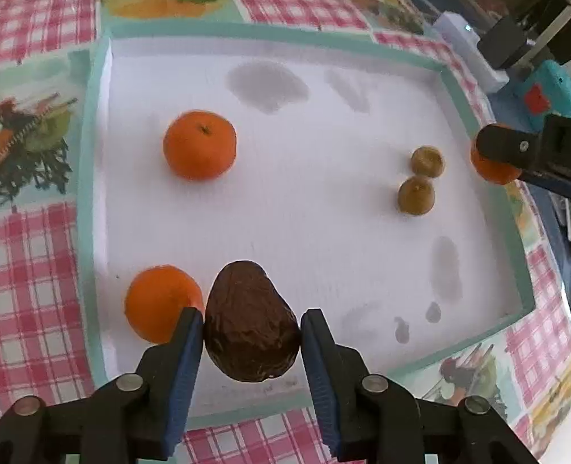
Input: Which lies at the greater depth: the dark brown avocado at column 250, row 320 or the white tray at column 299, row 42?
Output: the white tray
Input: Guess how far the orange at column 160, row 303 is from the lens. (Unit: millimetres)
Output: about 138 millimeters
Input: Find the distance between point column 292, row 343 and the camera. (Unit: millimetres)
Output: about 114 millimeters
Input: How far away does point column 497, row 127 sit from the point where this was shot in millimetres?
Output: about 156 millimeters
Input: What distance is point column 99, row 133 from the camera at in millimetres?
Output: about 173 millimeters
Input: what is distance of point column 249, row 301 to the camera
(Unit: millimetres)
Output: about 118 millimeters
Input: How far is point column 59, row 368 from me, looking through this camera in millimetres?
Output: about 138 millimeters
